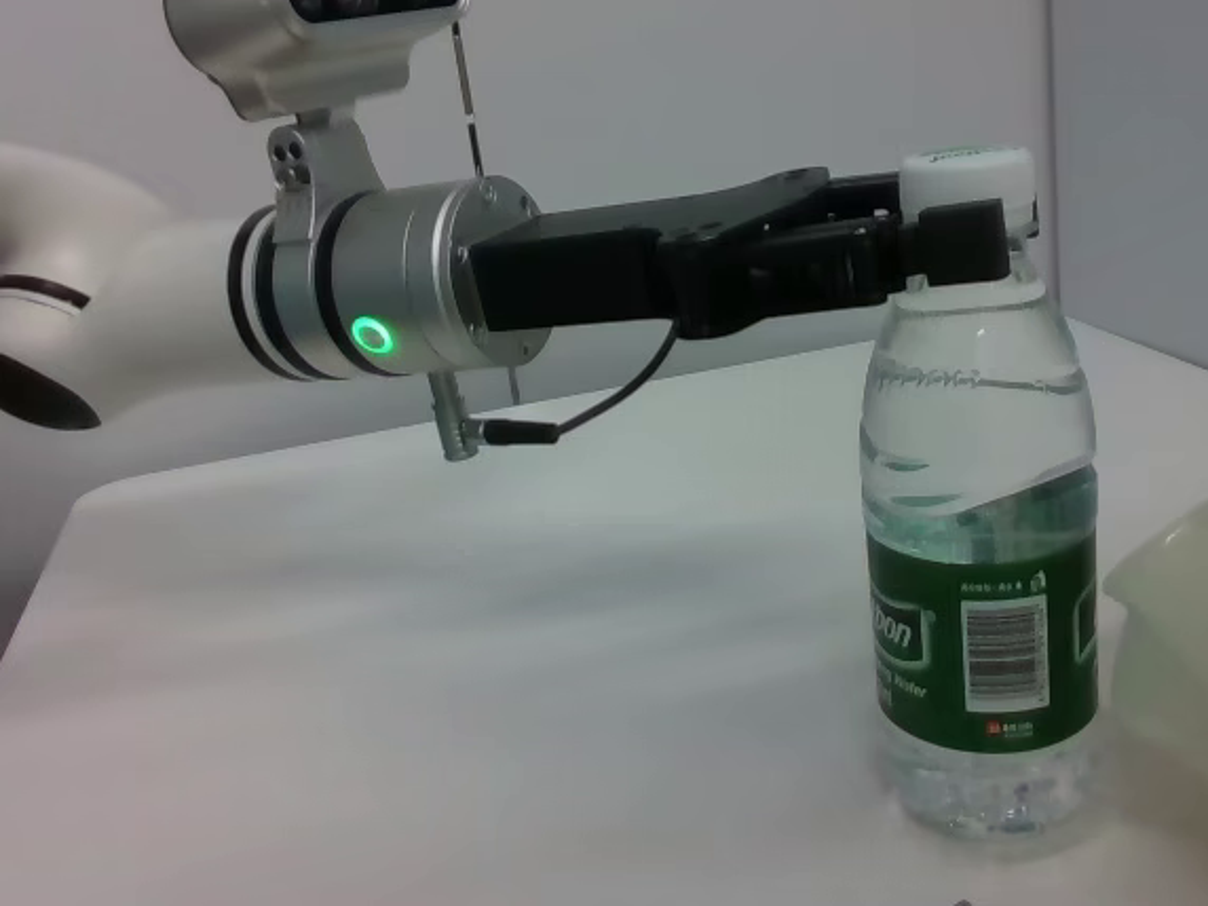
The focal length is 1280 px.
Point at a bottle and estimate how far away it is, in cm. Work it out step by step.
Pixel: (978, 410)
Edge pixels: (977, 151), (977, 835)
Apparent size = 835 - 151 = 684 px
Physical size ≈ 18.3 cm
Depth = focal length × physical size / apparent size = 1280 × 18.3 / 684 = 34.2 cm
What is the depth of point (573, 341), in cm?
80.6
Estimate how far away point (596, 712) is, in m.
0.430
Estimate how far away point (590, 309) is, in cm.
34.6
